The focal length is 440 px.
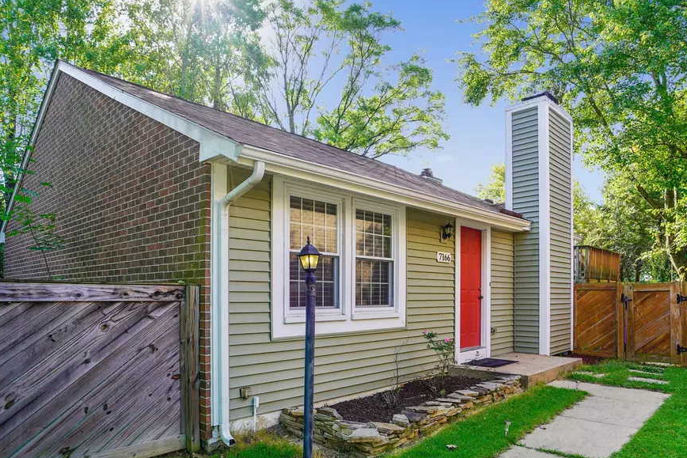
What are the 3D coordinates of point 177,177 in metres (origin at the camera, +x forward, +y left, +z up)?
(4.61, 1.75, 0.54)

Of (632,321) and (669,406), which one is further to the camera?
(632,321)

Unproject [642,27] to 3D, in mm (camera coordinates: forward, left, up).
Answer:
(12704, -8099, 5462)

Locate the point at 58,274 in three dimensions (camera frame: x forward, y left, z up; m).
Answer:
(7.20, 4.80, -0.78)

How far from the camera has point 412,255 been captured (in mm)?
6521

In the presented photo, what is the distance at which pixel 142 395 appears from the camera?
3.77m

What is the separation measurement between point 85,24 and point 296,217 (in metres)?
15.5

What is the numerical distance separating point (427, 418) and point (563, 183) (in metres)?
7.19

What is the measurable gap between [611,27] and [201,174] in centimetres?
1407

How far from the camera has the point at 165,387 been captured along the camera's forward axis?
155 inches

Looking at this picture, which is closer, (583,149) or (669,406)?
(669,406)

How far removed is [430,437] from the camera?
4.44m

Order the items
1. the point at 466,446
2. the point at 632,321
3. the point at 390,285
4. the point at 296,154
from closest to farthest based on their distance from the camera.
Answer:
the point at 466,446 → the point at 296,154 → the point at 390,285 → the point at 632,321

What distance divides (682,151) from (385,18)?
12819 mm

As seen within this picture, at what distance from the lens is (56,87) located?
7.84 metres

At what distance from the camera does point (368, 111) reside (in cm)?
2148

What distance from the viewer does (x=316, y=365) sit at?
505cm

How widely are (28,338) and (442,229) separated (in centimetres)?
565

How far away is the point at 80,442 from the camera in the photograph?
339cm

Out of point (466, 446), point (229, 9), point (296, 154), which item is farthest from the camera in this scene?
point (229, 9)

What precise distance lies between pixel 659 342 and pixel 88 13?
1949cm

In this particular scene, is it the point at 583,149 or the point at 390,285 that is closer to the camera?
the point at 390,285

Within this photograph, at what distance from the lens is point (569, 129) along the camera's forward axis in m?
10.2
